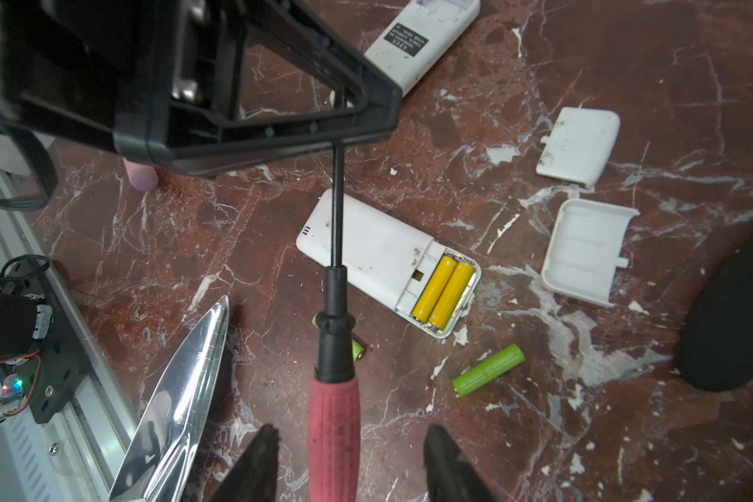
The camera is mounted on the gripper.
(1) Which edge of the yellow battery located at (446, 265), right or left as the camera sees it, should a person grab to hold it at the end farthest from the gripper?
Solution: right
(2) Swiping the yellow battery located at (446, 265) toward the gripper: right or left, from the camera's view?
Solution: left
